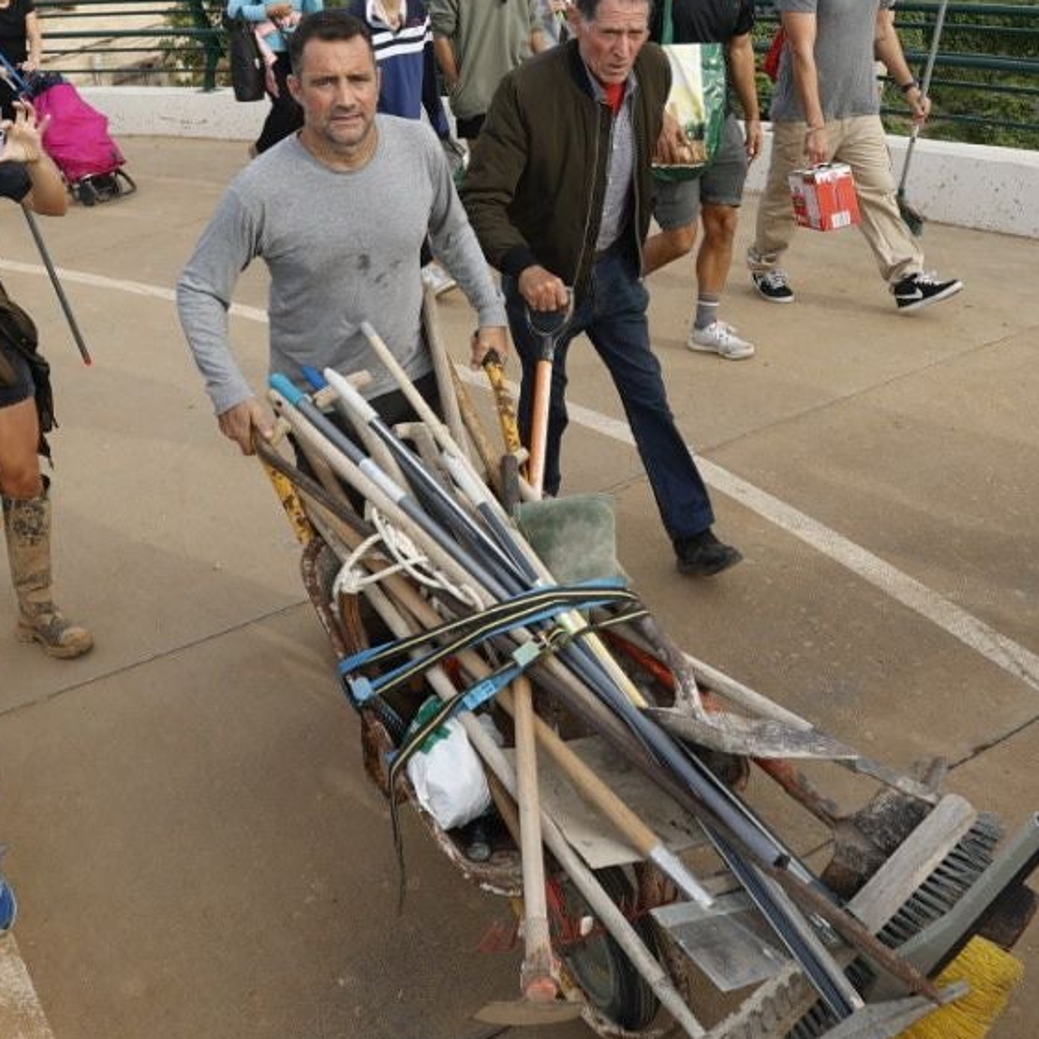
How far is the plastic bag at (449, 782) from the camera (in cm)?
264.5
